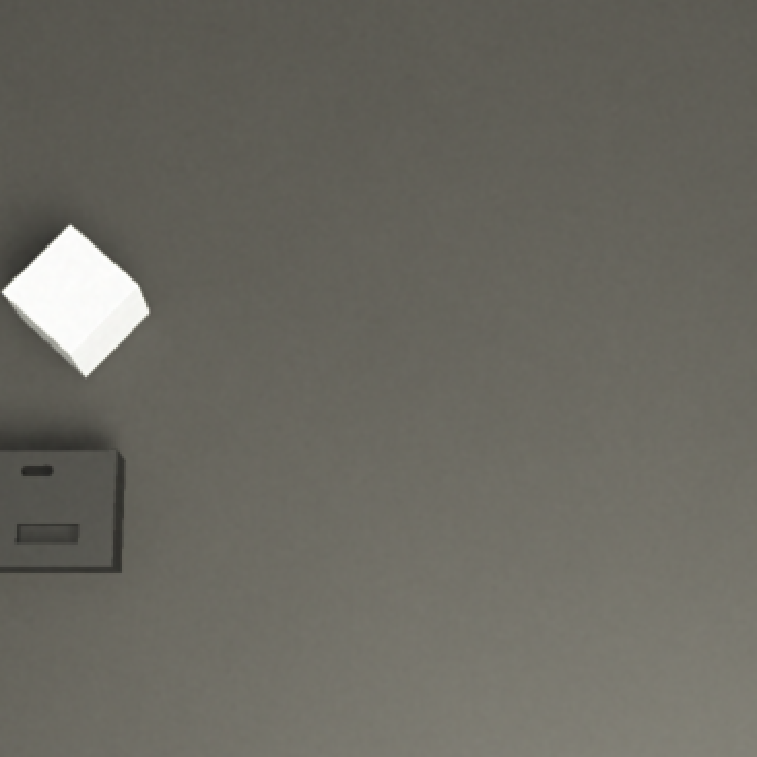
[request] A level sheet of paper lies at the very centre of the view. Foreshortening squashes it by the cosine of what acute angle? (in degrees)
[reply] ~15 deg
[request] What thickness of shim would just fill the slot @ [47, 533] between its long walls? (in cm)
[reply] ~0.7 cm
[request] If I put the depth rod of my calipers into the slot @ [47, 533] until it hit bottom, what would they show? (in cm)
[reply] ~0.5 cm
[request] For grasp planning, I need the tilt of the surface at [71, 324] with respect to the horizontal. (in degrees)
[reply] ~0 deg
